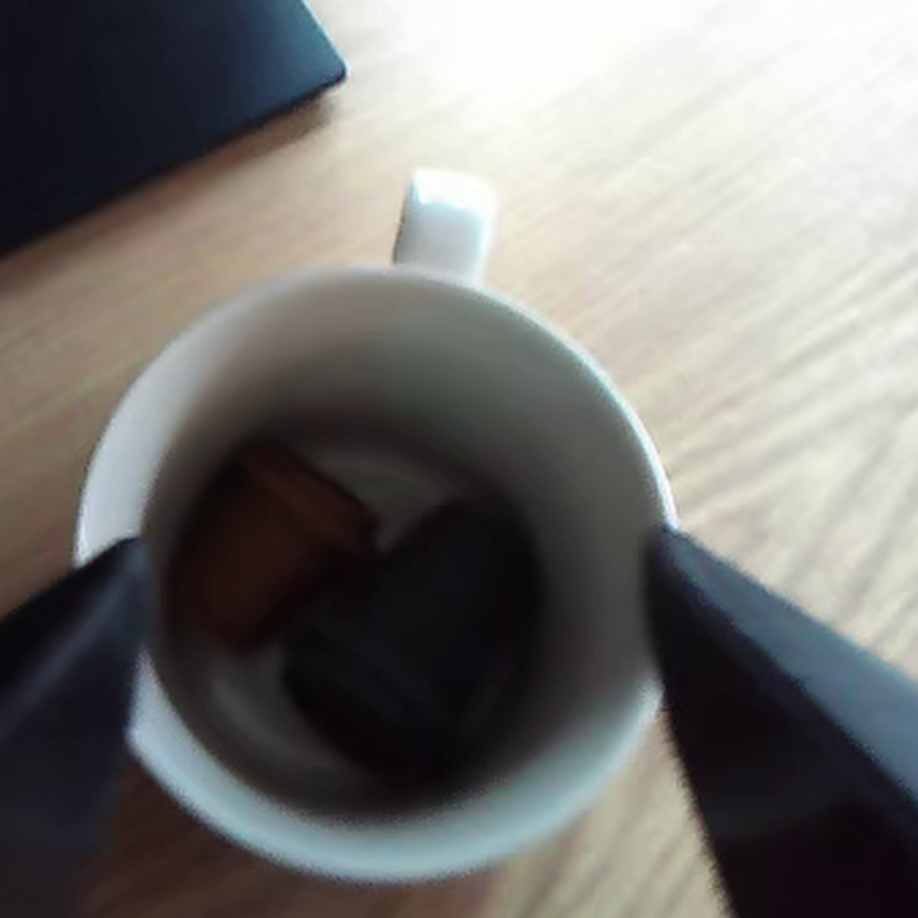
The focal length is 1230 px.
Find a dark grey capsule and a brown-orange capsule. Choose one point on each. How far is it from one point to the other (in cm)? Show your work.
Dark grey capsule: at (411, 634), depth ≈ 20.6 cm
Brown-orange capsule: at (262, 533), depth ≈ 21.7 cm
Offset in the image plane ≈ 2.9 cm
Depth offset = 21.7 - 20.6 = 1.1 cm
Distance = sqrt(offset in the image plane^2 + depth offset^2) = sqrt(2.9^2 + 1.1^2) = 3.1 cm
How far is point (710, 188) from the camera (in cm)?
27.6
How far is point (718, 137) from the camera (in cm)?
28.1
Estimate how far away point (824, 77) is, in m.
0.288
